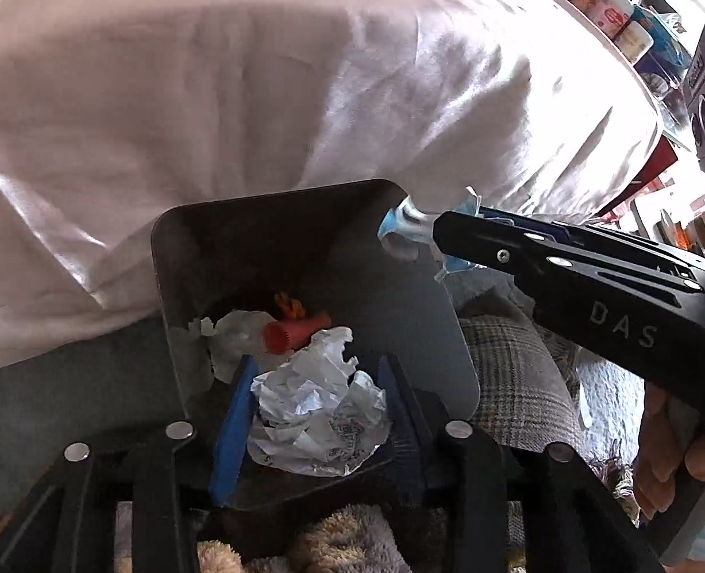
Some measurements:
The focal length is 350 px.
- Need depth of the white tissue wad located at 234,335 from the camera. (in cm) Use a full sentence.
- The white tissue wad located at 234,335 has a depth from the camera of 37.7 centimeters.
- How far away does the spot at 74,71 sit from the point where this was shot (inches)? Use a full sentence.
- Looking through the camera, the spot at 74,71 is about 3.0 inches away.
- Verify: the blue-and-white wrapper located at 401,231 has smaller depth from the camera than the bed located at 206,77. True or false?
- false
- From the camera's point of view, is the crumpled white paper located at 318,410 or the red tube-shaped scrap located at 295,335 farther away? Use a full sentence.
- In this photo, of the red tube-shaped scrap located at 295,335 and the crumpled white paper located at 318,410, the more distant one is the red tube-shaped scrap.
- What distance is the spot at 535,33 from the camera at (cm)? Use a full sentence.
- From where the picture was taken, the spot at 535,33 is about 16.6 centimeters away.
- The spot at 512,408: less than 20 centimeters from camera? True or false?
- false
